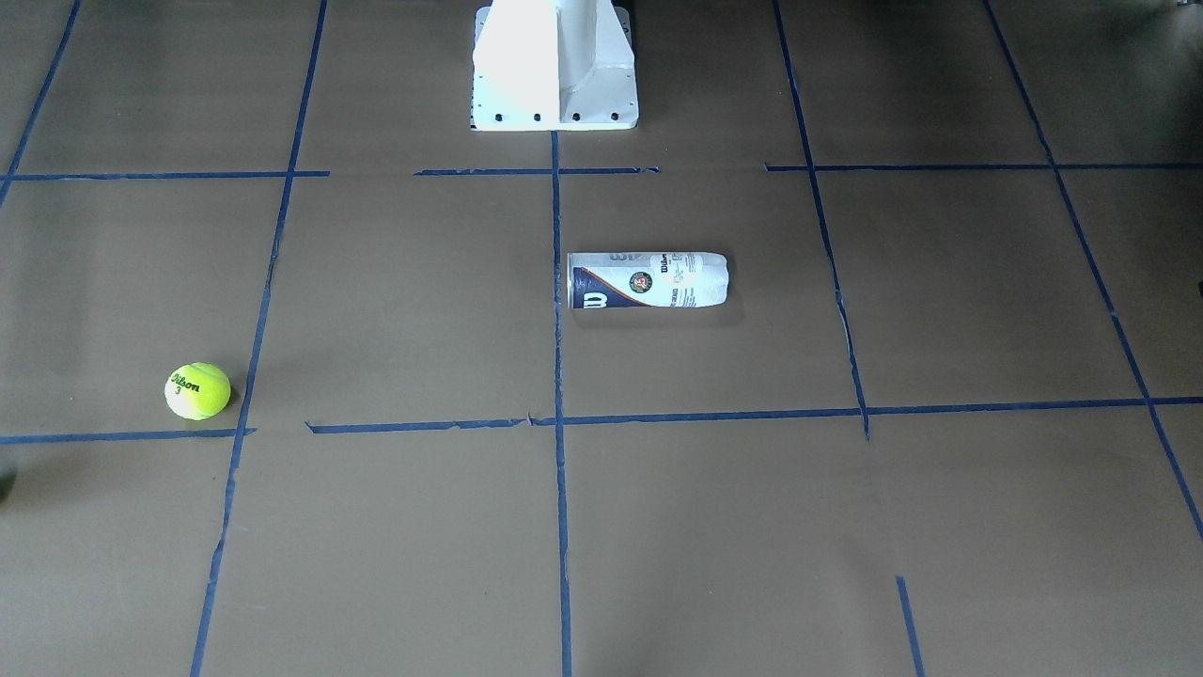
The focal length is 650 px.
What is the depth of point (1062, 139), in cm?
106.9
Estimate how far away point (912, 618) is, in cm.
75.3
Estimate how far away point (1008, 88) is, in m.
1.114
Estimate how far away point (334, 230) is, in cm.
93.0
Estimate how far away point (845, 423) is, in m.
0.848
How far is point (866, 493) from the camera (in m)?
0.814
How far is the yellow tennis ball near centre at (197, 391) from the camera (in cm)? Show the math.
Physical span ≈ 7.0 cm
Opposite edges: (197, 363), (197, 419)
Span in the image = 419 - 363 = 56 px
Depth = focal length * physical span / span in the image = 650 * 7.0 / 56 = 81.2 cm
